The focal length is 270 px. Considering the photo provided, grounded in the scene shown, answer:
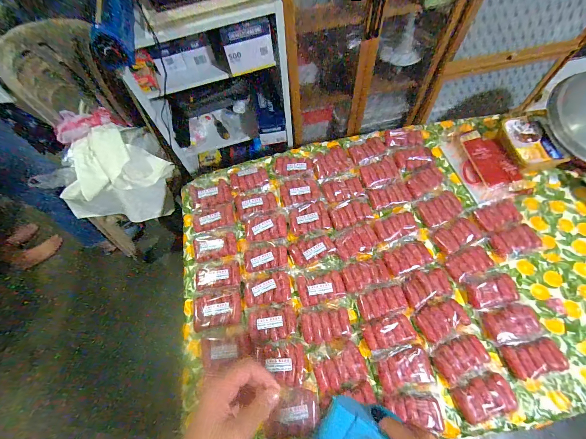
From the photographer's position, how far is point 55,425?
124.0 centimetres

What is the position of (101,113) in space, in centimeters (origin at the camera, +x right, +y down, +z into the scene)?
(-80.5, -44.6, 112.4)

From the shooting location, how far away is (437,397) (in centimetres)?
65.6

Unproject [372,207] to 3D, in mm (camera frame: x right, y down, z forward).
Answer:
(260, -39, 873)

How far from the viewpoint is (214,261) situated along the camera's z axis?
81.4 cm

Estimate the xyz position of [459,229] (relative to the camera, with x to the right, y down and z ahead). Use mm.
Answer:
(499, 31, 800)

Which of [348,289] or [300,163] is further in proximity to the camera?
[300,163]

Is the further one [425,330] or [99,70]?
[99,70]

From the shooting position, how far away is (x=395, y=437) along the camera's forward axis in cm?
34.7

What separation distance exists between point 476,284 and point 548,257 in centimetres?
24.8

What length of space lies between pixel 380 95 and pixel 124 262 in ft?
5.00

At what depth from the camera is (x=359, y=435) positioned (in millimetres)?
354

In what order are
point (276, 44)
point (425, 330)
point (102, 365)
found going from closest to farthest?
point (425, 330), point (276, 44), point (102, 365)

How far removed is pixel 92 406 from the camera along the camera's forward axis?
137.1 centimetres

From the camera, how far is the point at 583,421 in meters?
1.07

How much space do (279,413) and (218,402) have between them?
434 millimetres

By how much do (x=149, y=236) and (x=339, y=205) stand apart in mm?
1189

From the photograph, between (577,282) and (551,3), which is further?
(551,3)

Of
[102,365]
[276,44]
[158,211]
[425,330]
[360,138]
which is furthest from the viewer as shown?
[102,365]

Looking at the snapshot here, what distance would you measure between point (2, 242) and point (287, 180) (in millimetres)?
1523

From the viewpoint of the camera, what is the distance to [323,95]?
3.572 ft

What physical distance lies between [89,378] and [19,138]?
3.946 feet

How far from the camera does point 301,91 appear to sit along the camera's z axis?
105.1cm
